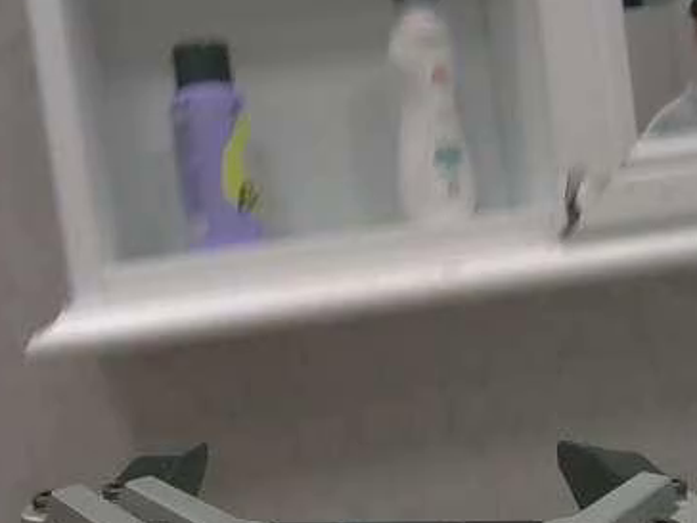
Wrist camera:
**Question:** How far is the surface at x=544, y=449 from me, looking through this camera?
**Answer:** 54.7 cm

**Question:** What's the distance from my viewpoint to the surface at x=83, y=403?
**Answer:** 51.7 cm

**Question:** Which object has the greater depth, the surface at x=539, y=133 or the surface at x=269, y=384?
**Answer:** The surface at x=269, y=384

**Question:** How far away does the surface at x=292, y=54 sit from the point where this was shot?
**Answer:** 52.2 cm

**Question:** If I'm looking through this camera, how far away is the surface at x=96, y=75?
**Answer:** 48.4 cm

